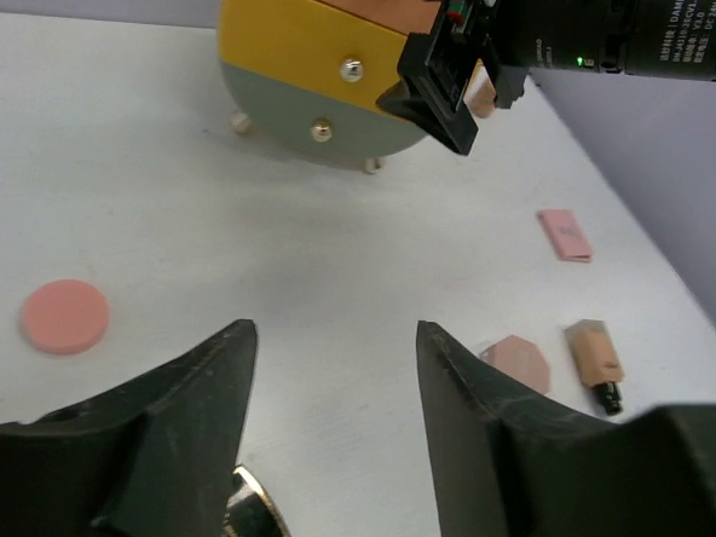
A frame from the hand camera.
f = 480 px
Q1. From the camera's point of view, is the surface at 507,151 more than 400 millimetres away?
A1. yes

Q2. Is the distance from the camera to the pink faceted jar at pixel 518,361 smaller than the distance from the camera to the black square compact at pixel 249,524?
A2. no

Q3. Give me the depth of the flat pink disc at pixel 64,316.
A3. The depth is 339 millimetres.

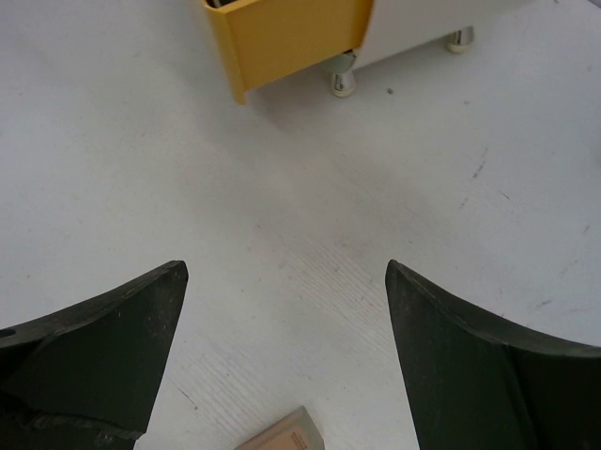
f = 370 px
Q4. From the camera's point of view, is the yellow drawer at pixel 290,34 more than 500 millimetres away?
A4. no

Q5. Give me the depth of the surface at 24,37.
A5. The depth is 369 millimetres.

